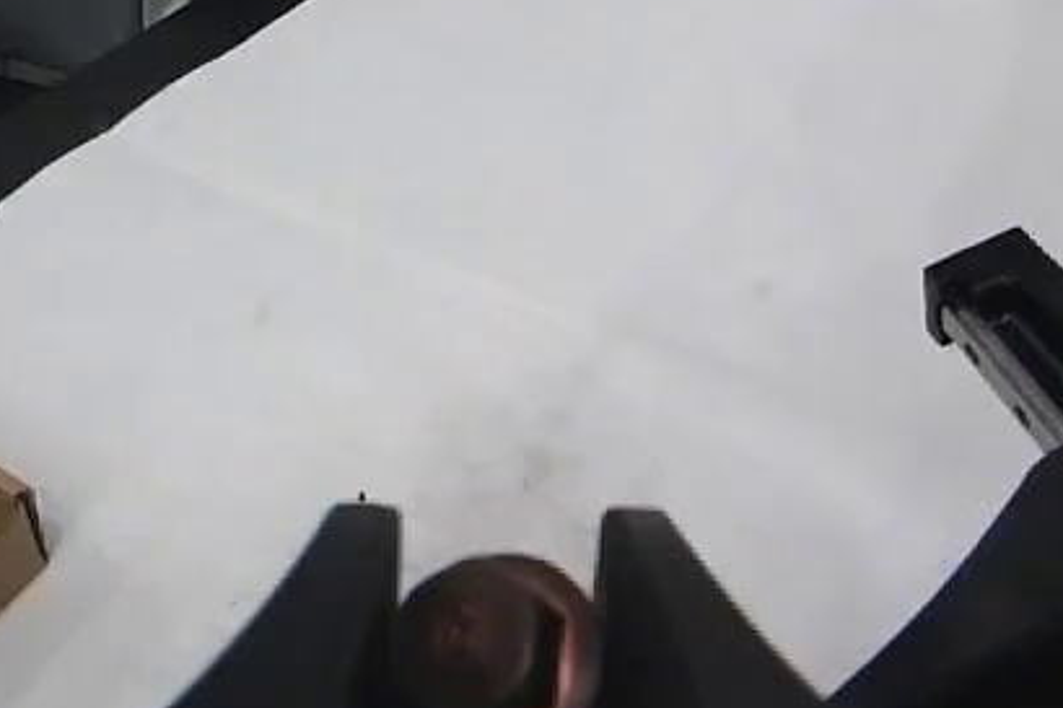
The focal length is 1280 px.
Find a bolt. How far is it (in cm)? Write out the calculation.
Pixel: (496, 634)
Opposite edges: (392, 670), (597, 670)
Size in the image = 597 − 392 = 205 px
True size ≈ 1.7 cm
Distance = focal length × true size ÷ size in the image = 1280 × 1.7 ÷ 205 = 10.6 cm
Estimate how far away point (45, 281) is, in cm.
58.9
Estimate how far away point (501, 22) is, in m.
0.748
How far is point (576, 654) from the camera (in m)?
0.103
